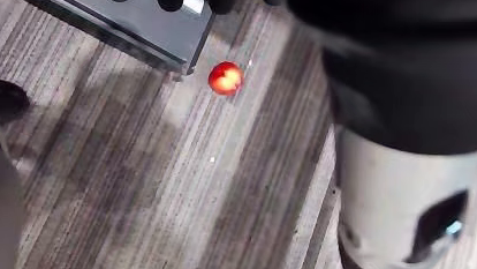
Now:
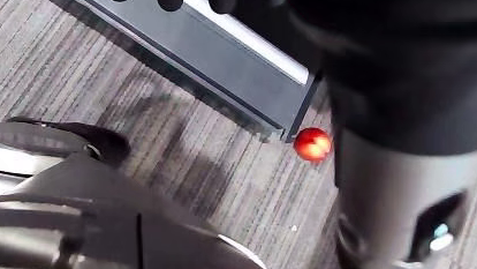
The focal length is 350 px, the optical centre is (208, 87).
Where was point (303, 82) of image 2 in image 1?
[198, 11]
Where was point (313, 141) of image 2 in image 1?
[224, 74]
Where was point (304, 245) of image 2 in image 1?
[223, 174]
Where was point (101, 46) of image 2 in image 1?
out of view
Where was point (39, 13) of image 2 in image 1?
out of view
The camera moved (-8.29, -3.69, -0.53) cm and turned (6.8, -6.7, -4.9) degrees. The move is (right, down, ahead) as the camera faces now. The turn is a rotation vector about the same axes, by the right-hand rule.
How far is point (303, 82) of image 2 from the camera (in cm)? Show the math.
In image 1: (198, 11)
Lens distortion: small
Without the rotation = (198, 11) rotated by (-6.8, 6.7, 4.9) degrees = (244, 55)
Shift in x = 244 - 303 = -59 px
Pixels from centre = 244 - 208 = 36 px
Depth = (focal length * move right - pixels from centre * move ahead) / shift = (350 * (-8.29) - 36 * (-0.53)) / (-59) = (-2901.5 - (-19.08)) / (-59) = -2882.42 / (-59) = 48.9 cm
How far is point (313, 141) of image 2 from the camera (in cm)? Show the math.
In image 1: (224, 74)
Lens distortion: small
Without the rotation = (224, 74) rotated by (-6.8, 6.7, 4.9) degrees = (265, 119)
Shift in x = 265 - 313 = -48 px
Pixels from centre = 265 - 208 = 57 px
Depth = (focal length * move right - pixels from centre * move ahead) / shift = (350 * (-8.29) - 57 * (-0.53)) / (-48) = (-2901.5 - (-30.21)) / (-48) = -2871.29 / (-48) = 59.8 cm
